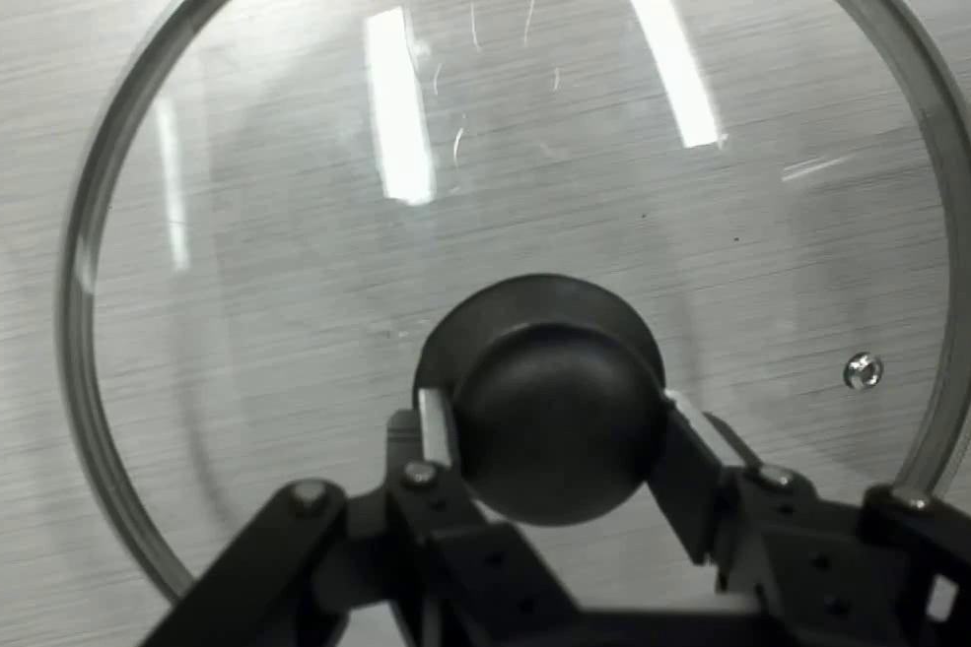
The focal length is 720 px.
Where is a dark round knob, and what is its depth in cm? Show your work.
Pixel: (538, 353)
Edges: (494, 286), (612, 508)
Apparent span = √((612 - 494)² + (508 - 286)²) = 251 px
Actual span ≈ 5.5 cm
Depth = focal length × actual span / apparent span = 720 × 5.5 / 251 = 15.8 cm
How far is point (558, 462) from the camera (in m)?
0.15
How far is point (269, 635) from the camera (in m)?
0.09
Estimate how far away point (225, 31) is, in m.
0.24
